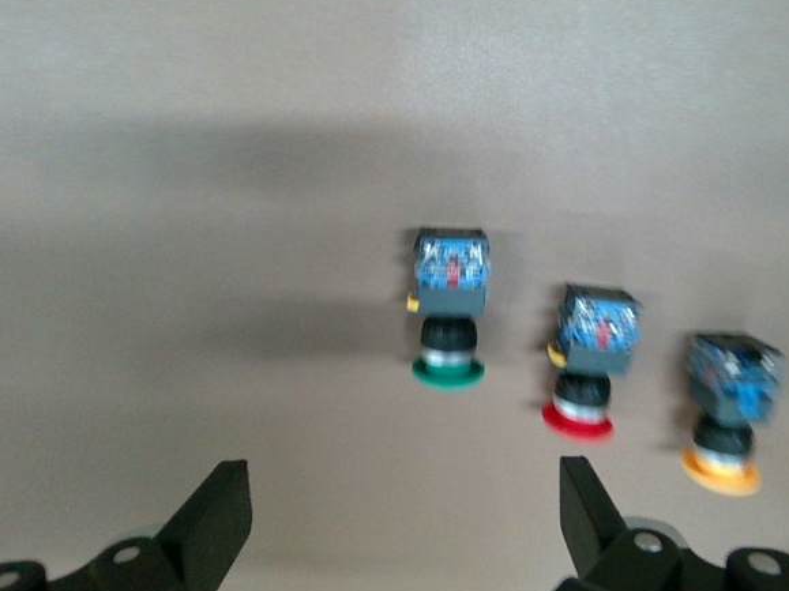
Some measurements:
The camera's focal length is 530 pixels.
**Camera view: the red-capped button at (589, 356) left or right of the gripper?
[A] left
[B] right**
B

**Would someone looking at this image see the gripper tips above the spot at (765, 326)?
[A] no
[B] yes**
A

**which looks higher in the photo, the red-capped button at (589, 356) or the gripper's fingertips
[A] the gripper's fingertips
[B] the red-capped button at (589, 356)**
B

